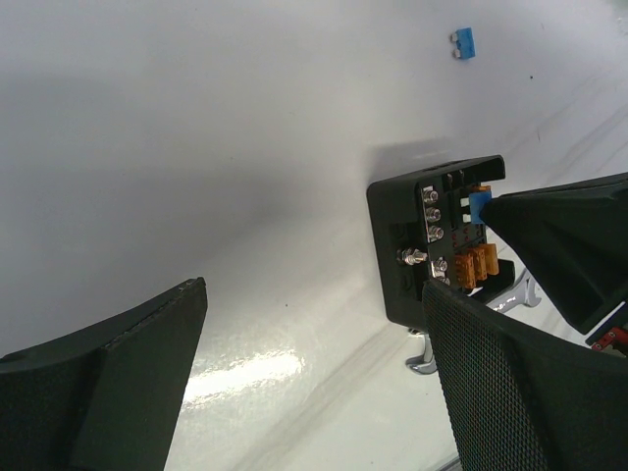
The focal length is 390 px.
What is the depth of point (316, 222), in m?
0.19
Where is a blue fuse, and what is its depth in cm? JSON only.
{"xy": [463, 36], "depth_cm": 25.2}
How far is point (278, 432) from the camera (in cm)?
18.6
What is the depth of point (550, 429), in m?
0.07
